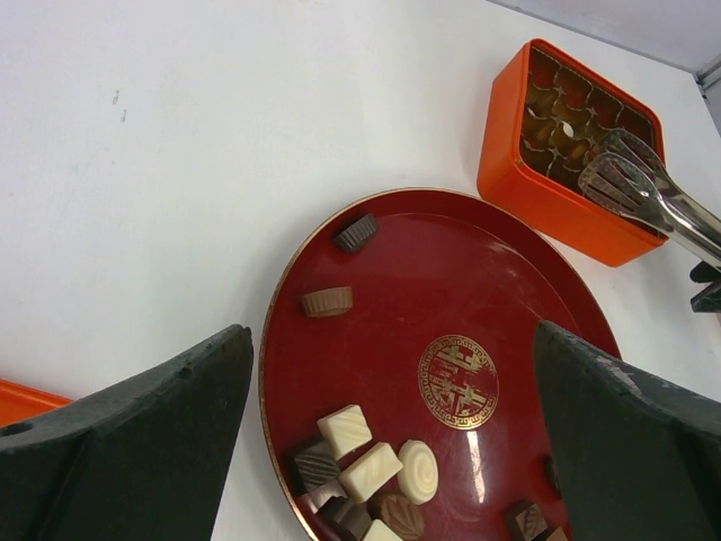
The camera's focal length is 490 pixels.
Q1. If the gripper pushed the round emblem sideways away from itself, which way would the round emblem slide, right or left, from the camera's view? Return JSON.
A1. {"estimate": "right"}

Q2. To approach the round emblem from its side facing away from the gripper, should you come in from the left or right, in the camera's view? Return JSON.
A2. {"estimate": "right"}

Q3. For a person standing where the camera is and facing the same way, which hand, left or right, is farther from the orange gridded box seen at (550, 90)? Return JSON.
A3. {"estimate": "left"}

